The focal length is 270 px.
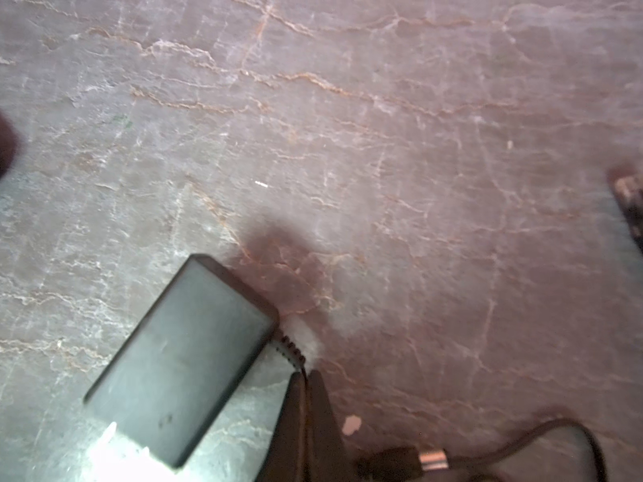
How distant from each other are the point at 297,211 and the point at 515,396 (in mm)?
105

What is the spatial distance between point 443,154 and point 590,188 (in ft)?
0.199

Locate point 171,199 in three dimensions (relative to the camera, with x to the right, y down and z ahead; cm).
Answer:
(-7.1, -1.8, 12.2)

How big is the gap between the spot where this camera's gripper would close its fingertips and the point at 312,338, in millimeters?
19

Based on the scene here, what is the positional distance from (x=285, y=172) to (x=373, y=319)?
7.1 cm

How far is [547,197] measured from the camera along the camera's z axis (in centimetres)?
12.2

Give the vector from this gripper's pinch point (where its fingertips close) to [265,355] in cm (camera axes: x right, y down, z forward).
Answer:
(-1.4, -0.5, 1.2)

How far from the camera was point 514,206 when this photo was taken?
0.122 meters

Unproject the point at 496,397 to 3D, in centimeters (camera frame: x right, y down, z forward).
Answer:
(6.4, 5.3, 10.6)

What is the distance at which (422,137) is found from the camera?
12.9 cm

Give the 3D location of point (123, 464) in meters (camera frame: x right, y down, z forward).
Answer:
(-0.075, 0.080, 0.099)

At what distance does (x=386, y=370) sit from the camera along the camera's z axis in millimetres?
107

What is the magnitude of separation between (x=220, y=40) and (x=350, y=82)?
0.075 m

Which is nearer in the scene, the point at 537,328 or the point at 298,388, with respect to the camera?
the point at 298,388

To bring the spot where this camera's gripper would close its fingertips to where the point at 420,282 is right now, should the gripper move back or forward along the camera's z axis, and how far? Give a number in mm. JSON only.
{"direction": "forward", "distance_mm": 19}

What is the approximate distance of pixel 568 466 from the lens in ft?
0.332

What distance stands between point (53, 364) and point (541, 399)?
0.191 m

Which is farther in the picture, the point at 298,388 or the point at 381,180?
the point at 381,180

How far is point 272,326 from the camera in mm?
86

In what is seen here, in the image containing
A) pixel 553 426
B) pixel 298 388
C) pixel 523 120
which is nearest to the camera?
pixel 298 388

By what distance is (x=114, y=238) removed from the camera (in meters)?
0.118

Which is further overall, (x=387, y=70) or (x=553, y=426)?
(x=387, y=70)

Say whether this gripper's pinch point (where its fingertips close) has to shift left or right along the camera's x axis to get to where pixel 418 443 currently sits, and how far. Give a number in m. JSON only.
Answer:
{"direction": "right", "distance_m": 0.043}

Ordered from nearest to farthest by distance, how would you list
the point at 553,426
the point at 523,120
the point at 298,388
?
the point at 298,388, the point at 553,426, the point at 523,120

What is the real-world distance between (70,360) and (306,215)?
11.4 centimetres

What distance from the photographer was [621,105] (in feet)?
0.433

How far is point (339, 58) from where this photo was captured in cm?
13.9
